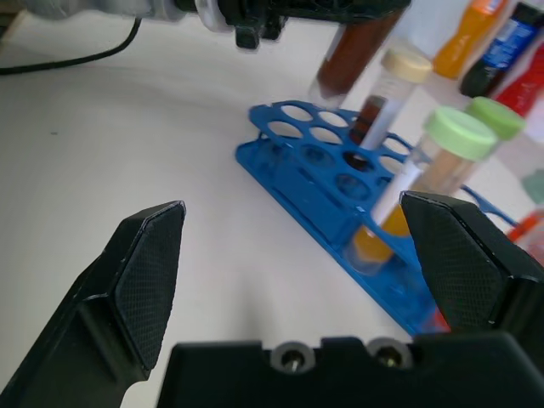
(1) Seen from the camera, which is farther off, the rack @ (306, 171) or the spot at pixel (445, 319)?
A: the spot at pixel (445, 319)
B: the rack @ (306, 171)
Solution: B
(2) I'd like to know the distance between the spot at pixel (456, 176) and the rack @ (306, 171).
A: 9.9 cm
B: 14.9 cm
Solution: A
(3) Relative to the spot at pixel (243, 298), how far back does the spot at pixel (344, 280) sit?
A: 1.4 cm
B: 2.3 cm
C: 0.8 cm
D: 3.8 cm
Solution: D
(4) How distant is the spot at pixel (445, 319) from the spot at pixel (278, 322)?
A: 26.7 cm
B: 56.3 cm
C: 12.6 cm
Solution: C
